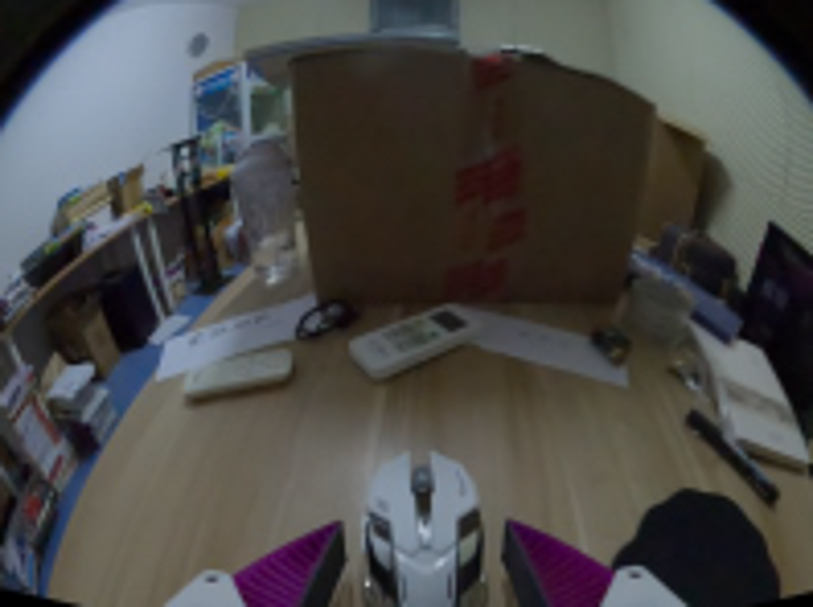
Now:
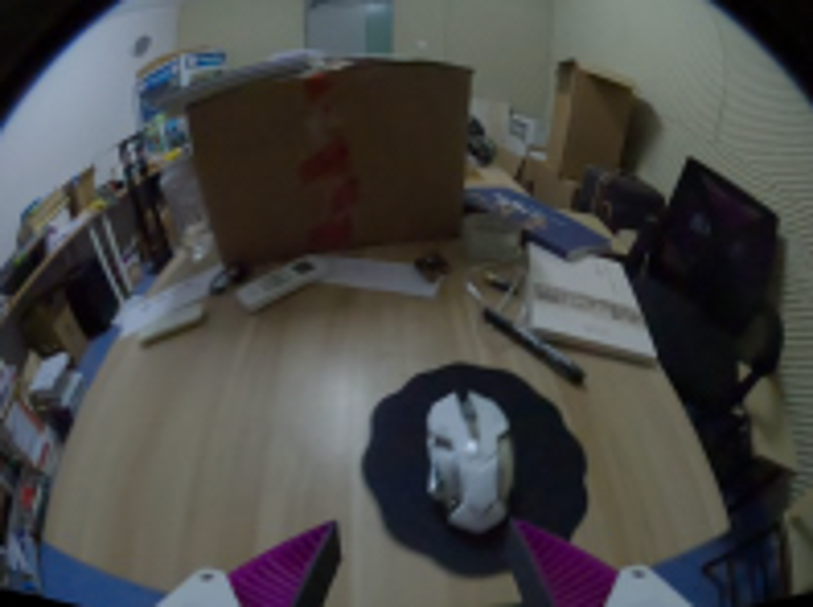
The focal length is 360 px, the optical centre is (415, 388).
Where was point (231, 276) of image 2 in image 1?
[332, 317]
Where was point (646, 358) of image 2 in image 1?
[802, 465]
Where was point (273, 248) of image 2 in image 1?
[395, 286]
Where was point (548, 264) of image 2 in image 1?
[717, 352]
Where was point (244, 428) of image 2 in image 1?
hidden
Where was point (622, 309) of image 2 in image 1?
[781, 408]
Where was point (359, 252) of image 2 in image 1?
[510, 309]
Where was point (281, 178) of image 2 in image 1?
[425, 188]
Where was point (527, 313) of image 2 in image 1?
[727, 419]
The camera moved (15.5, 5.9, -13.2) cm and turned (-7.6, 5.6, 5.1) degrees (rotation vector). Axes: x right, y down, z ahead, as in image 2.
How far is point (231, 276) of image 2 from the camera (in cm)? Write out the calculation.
In image 1: (332, 317)
Lens distortion: too large to triangulate
Depth by eye ≈ 49.4 cm
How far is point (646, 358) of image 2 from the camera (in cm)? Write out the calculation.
In image 1: (802, 465)
Lens distortion: too large to triangulate
Depth by eye ≈ 38.7 cm
